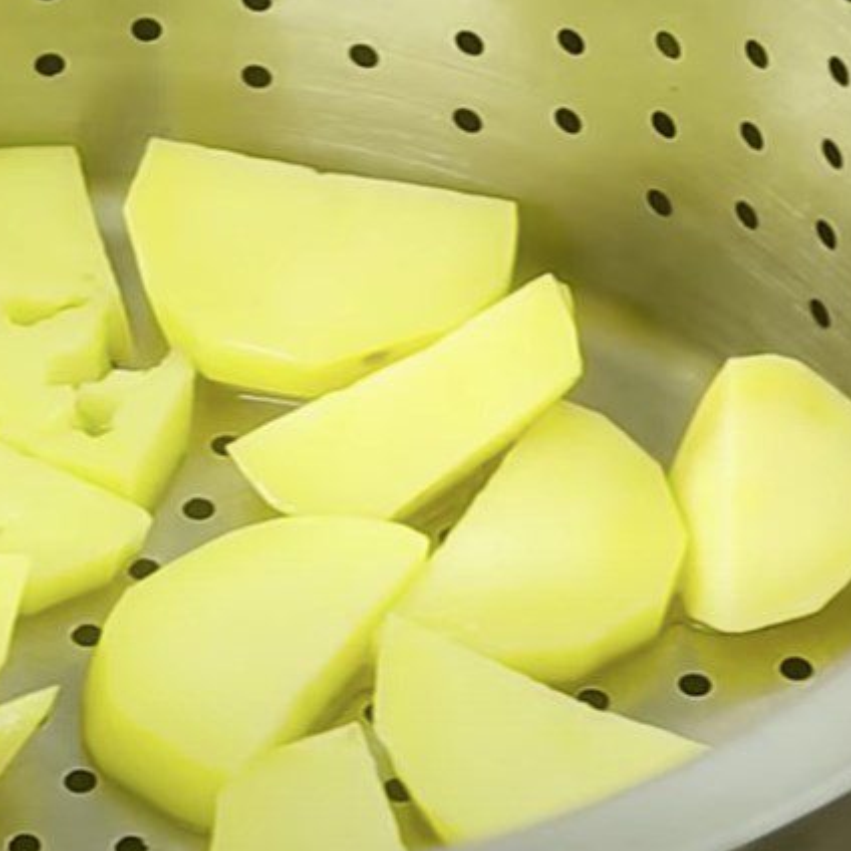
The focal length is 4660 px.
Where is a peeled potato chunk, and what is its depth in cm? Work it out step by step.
Position in the image: (308, 263)
Opposite edges: (135, 251), (508, 279)
Apparent size = sqrt((508 - 135)^2 + (279 - 251)^2) = 374 px
True size: about 5.6 cm
Depth = focal length * true size / apparent size = 4660 * 5.6 / 374 = 69.8 cm
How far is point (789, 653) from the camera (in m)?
0.663
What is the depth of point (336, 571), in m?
0.652
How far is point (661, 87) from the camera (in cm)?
69.0
